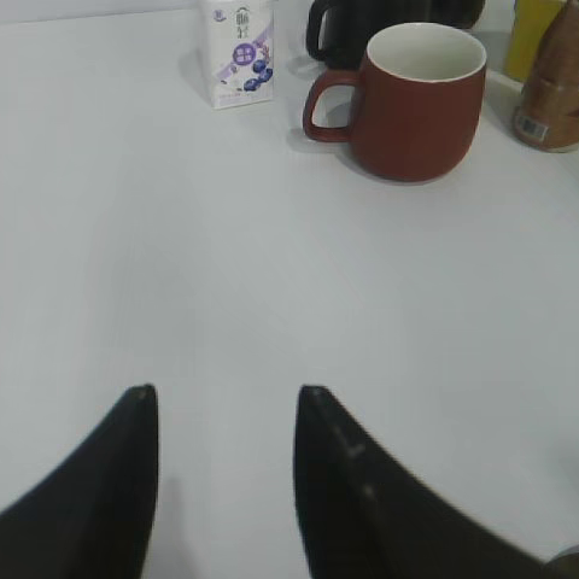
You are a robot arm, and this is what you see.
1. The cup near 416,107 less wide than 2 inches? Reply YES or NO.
NO
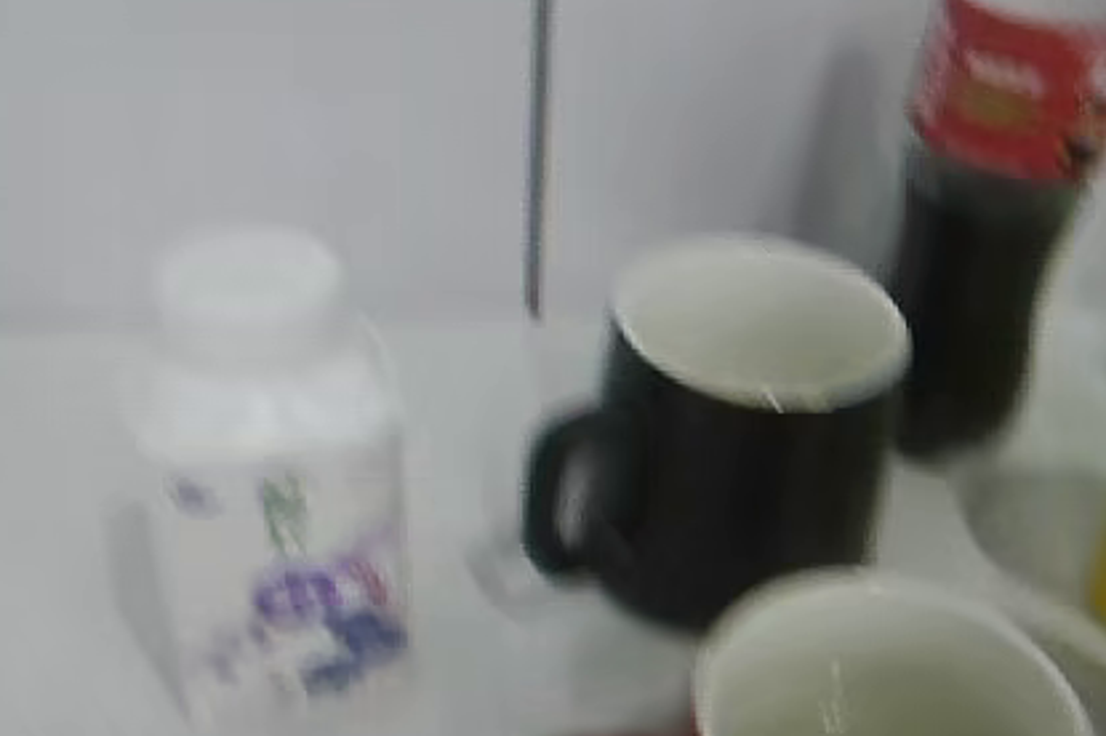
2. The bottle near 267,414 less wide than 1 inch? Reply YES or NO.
NO
